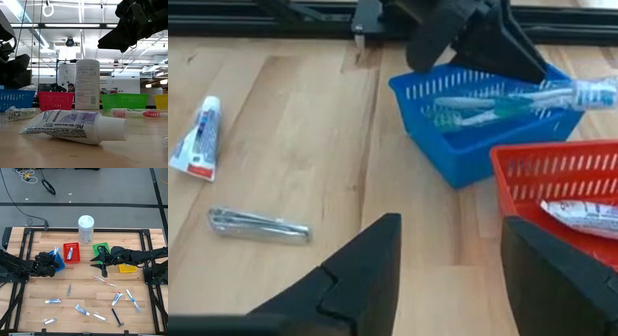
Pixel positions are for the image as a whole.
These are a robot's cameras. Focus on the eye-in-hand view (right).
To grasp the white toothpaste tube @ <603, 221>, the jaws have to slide right.
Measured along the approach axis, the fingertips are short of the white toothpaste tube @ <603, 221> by 18.7 centimeters.
